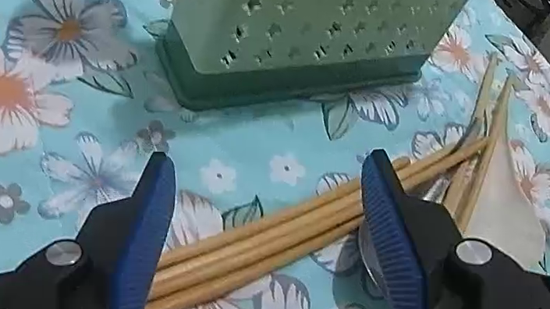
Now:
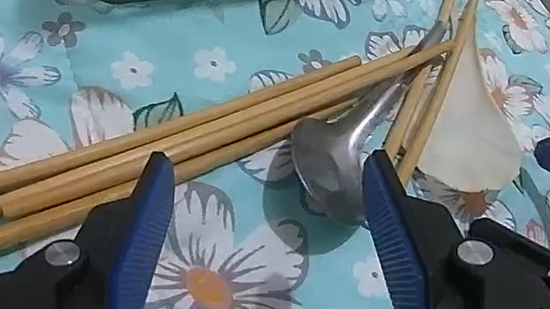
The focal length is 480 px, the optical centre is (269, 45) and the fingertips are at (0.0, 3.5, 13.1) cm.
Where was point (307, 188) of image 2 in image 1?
[369, 276]
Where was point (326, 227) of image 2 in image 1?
[384, 308]
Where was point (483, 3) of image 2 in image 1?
[513, 95]
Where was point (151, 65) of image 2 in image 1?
[234, 170]
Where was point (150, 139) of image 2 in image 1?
[236, 238]
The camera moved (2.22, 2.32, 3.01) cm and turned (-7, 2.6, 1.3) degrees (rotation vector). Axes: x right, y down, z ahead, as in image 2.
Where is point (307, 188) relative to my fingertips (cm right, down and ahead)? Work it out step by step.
In image 1: (369, 276)
Lens distortion: too large to triangulate
Depth ≈ 14.9 cm
Right of the camera ≈ 1.2 cm
Down from the camera ≈ 4.6 cm
Offset = (right, down, depth) - fingertips = (1.2, 4.6, 14.9) - (0.0, 3.5, 13.1) = (1.2, 1.1, 1.8) cm
Between the fingers? maybe
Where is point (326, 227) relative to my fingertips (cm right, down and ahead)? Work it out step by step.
In image 1: (384, 308)
Lens distortion: too large to triangulate
Depth ≈ 16.6 cm
Right of the camera ≈ 2.1 cm
Down from the camera ≈ 6.7 cm
Offset = (right, down, depth) - fingertips = (2.1, 6.7, 16.6) - (0.0, 3.5, 13.1) = (2.1, 3.2, 3.5) cm
Between the fingers? no
